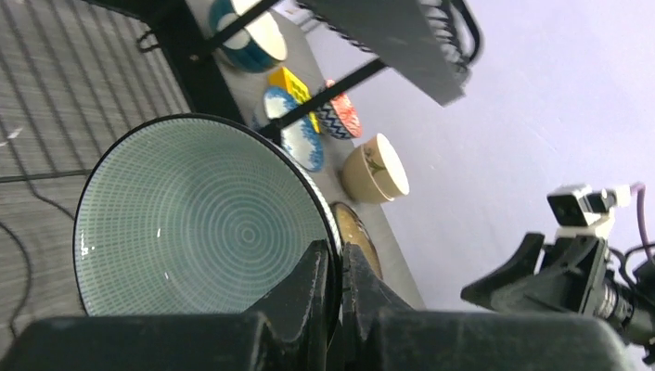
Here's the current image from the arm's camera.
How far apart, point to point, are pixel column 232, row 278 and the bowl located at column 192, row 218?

0.033 meters

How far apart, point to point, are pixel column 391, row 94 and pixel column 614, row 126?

0.420 meters

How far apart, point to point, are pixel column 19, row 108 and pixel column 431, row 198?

0.711 meters

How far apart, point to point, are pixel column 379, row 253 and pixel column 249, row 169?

0.589 meters

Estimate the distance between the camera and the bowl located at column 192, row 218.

0.184 meters

